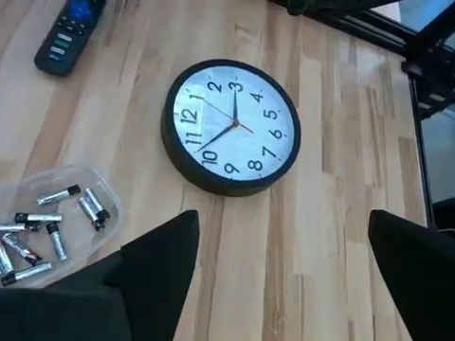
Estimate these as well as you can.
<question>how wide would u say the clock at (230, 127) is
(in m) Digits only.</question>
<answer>0.210</answer>
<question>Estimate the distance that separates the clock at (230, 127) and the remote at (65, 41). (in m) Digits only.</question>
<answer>0.260</answer>
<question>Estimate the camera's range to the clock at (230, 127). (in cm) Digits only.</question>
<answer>44.9</answer>
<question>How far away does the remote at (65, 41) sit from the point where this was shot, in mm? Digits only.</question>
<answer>427</answer>
